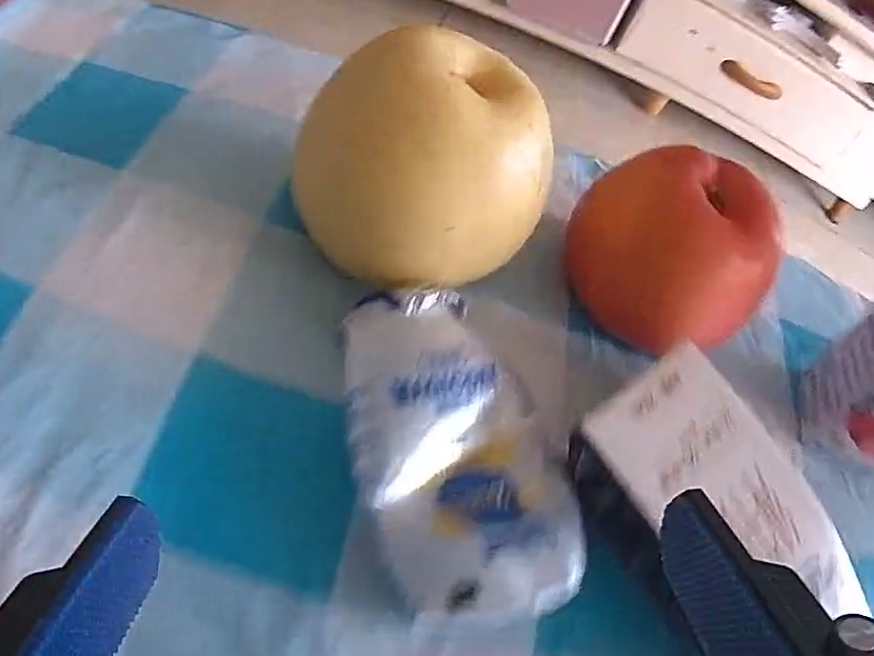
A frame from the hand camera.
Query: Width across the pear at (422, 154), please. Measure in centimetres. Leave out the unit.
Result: 7.3
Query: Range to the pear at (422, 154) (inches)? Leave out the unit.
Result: 6.3
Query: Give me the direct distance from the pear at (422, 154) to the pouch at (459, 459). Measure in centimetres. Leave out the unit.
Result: 7.8
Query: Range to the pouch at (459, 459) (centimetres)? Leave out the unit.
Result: 16.2
